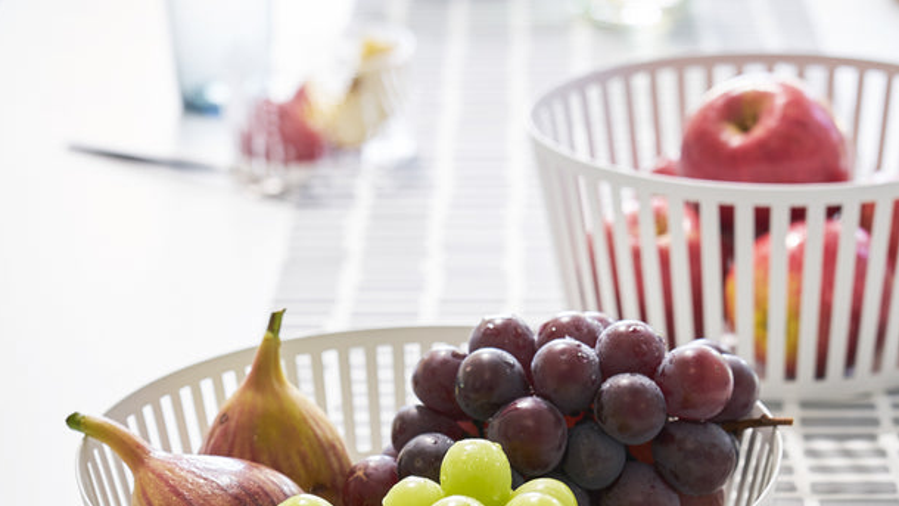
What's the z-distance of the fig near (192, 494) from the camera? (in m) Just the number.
1.07
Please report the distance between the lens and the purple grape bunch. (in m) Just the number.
1.08
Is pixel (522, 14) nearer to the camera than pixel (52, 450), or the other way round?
pixel (52, 450)
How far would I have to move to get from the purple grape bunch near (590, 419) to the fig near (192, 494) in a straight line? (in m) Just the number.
0.16
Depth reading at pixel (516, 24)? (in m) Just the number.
1.84
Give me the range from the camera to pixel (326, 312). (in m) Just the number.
1.37
